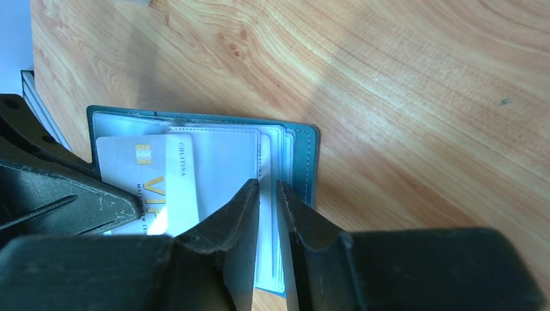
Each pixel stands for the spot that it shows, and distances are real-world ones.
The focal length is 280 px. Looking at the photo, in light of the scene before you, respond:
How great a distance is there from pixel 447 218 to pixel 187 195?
125 millimetres

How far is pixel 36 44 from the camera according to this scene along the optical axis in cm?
41.2

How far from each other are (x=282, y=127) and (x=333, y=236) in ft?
0.250

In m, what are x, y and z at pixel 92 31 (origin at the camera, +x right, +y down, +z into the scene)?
(-0.183, -0.125, 0.281)

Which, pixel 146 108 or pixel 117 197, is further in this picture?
pixel 146 108

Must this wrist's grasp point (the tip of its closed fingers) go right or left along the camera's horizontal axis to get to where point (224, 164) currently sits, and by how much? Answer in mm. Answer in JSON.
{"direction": "left", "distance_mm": 20}

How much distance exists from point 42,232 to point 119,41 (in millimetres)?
173

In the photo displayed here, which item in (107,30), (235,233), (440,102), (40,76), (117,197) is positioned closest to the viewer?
(235,233)

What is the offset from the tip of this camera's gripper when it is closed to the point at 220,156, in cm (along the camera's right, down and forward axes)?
(-2.3, -1.7, 0.5)

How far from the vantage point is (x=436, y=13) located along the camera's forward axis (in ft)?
0.317

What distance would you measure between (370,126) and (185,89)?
5.33 inches

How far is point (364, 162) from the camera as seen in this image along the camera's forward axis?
0.123 m

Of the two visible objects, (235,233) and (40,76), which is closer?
(235,233)

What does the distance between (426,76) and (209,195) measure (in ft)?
0.397

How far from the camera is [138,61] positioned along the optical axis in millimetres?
233

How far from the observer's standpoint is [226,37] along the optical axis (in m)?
0.163

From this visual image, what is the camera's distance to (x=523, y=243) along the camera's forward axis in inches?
3.65

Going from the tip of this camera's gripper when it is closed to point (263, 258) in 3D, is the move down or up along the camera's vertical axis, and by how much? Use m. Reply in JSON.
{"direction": "down", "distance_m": 0.042}

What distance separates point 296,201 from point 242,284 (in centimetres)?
3.9

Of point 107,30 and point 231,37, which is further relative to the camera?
point 107,30

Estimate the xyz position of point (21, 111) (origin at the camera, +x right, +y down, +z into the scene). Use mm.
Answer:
(-157, -26, 173)

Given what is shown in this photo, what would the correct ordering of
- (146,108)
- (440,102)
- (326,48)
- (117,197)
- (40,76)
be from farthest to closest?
(40,76), (146,108), (117,197), (326,48), (440,102)

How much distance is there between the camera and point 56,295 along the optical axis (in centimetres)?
3.0

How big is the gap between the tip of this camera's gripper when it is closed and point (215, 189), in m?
0.028

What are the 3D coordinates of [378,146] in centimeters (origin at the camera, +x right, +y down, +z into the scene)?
(4.5, -0.3, 11.8)

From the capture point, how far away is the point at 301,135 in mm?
138

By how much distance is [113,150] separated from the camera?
0.148 m
